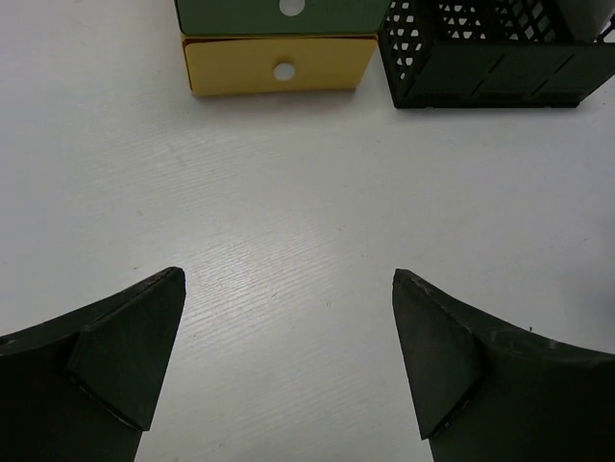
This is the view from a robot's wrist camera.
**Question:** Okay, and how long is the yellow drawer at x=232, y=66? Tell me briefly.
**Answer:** Approximately 181 mm.

